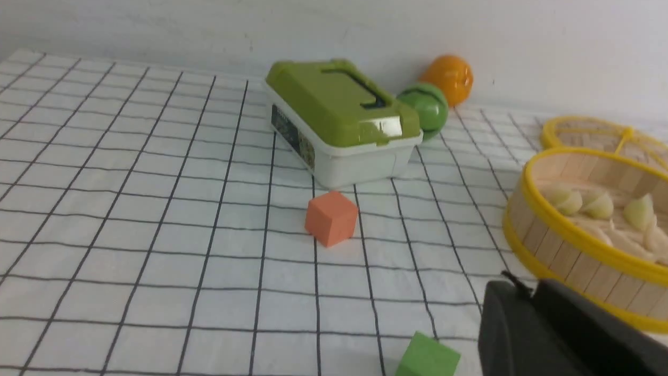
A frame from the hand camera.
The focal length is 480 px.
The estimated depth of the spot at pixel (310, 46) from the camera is 783 mm.
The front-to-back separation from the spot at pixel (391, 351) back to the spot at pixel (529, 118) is 447 mm.
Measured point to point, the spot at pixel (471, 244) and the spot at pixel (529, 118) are 411 mm apart.
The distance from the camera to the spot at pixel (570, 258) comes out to 437 mm.
